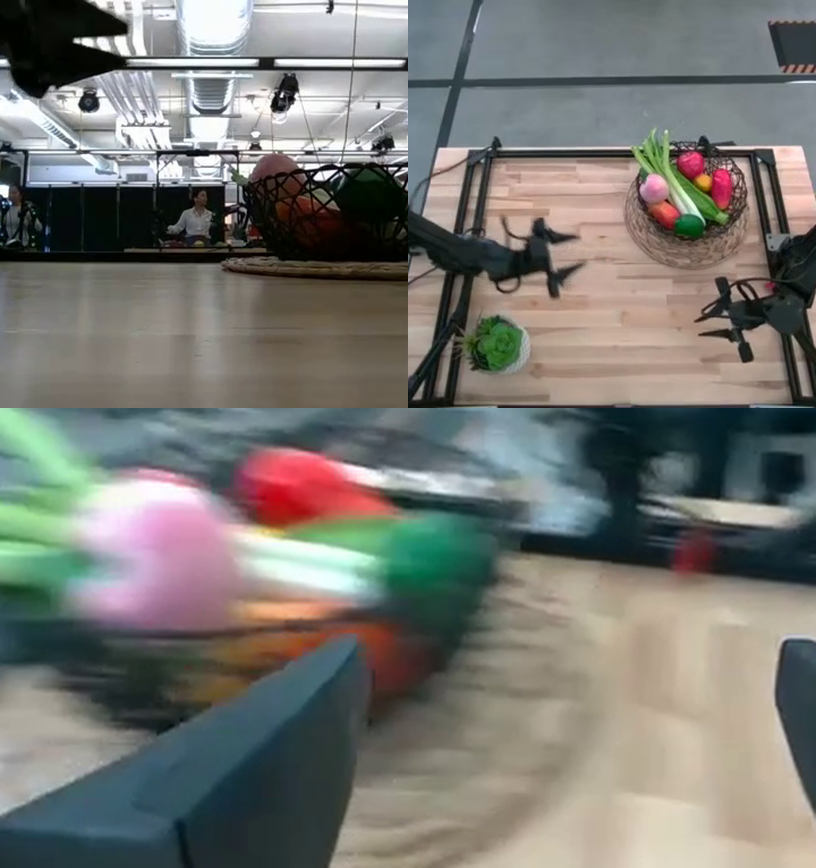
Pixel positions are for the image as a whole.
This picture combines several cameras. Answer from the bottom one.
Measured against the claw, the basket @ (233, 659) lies left.
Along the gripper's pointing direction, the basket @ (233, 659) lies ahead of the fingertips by 0.199 m.
